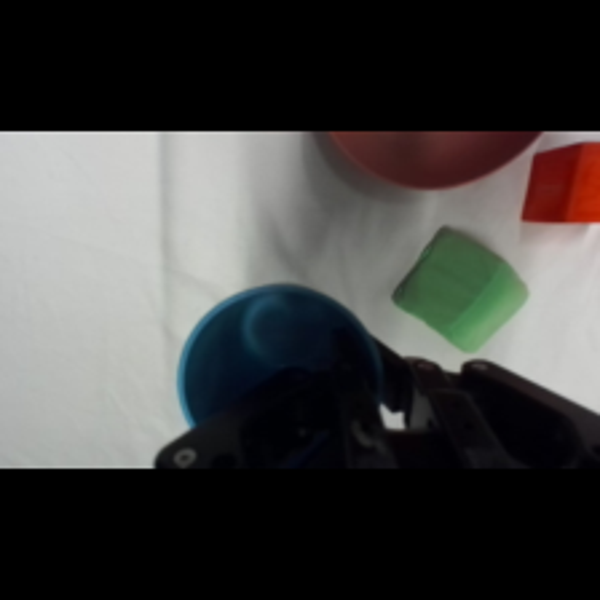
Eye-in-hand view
Query: Quick check: width of the green square? Reply in plain English.
Result: Just about 0.095 metres.
Query: Guess how far the pink bowl is from the lens. Reply in plain English.
Result: Its depth is about 0.274 metres.
